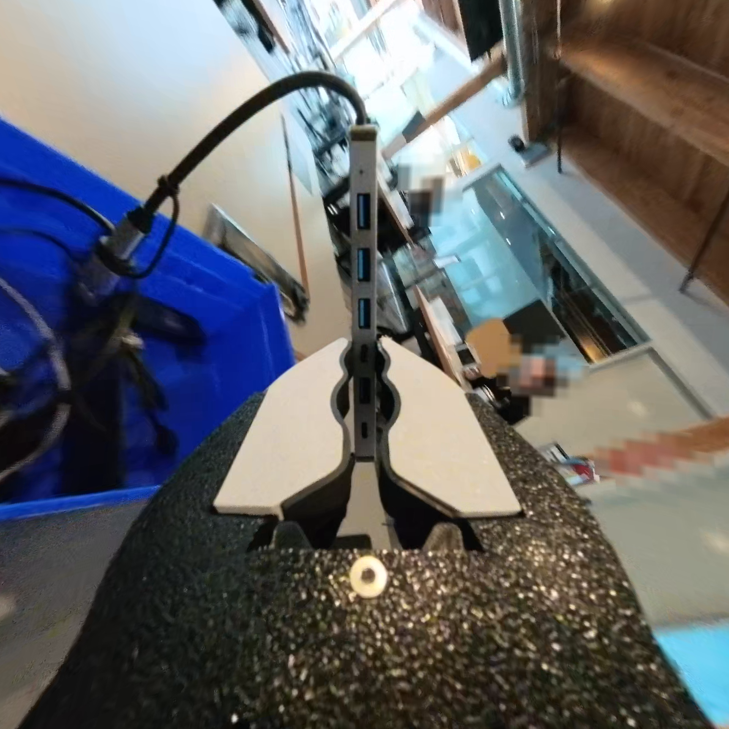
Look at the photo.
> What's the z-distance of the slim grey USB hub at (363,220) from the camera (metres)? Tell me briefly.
That's 0.112 m.
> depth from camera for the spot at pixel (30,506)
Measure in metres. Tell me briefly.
Roughly 0.120 m.
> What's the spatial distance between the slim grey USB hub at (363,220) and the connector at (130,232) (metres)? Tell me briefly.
Somewhere around 0.155 m.
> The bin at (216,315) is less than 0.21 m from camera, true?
no
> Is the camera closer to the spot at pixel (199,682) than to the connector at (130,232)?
yes
